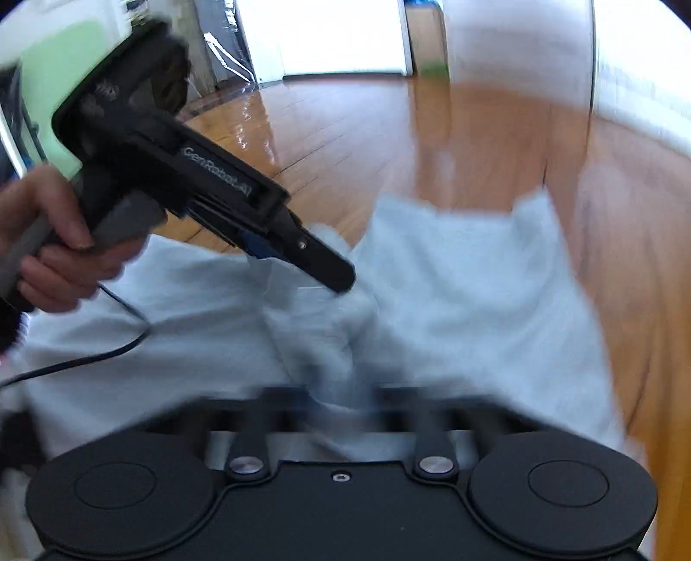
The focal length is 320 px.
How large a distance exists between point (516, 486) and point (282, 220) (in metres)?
0.14

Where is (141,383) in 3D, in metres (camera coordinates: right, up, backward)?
(-0.149, -0.065, -0.208)

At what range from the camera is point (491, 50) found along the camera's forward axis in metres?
0.66

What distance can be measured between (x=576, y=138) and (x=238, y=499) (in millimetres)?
725

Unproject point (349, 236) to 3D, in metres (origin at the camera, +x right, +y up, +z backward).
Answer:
(0.012, 0.060, -0.303)

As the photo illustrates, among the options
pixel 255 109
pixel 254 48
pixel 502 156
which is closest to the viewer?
pixel 502 156

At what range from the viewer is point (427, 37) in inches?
30.41

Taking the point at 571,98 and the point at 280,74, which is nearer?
the point at 571,98

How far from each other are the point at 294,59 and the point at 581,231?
1406 mm

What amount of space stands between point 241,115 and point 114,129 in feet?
3.02

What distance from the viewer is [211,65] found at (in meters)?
1.73

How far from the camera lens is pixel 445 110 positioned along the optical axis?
580 millimetres

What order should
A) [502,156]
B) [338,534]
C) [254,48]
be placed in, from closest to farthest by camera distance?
[338,534] < [502,156] < [254,48]

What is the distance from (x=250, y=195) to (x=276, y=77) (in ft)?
5.10

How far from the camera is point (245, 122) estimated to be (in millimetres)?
752

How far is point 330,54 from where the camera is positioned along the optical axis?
102.2cm

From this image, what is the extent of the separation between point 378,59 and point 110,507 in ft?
4.24

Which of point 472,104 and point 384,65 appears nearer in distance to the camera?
point 472,104

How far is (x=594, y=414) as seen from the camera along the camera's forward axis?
13.8cm

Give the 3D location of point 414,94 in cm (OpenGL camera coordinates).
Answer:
(20.6, 54.3, -71.0)

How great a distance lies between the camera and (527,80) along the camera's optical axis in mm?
665

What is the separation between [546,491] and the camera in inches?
1.66

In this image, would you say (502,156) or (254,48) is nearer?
(502,156)
